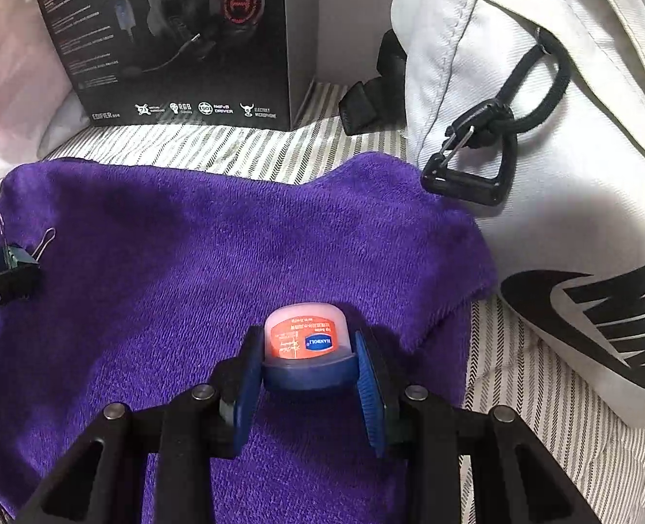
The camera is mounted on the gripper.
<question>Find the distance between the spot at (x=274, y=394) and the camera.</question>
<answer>10.2 cm</answer>
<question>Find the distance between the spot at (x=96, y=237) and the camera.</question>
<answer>14.3 cm</answer>
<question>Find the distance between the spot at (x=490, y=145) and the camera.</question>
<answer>7.6 cm</answer>
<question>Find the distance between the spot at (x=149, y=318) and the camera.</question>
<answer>12.5 cm</answer>
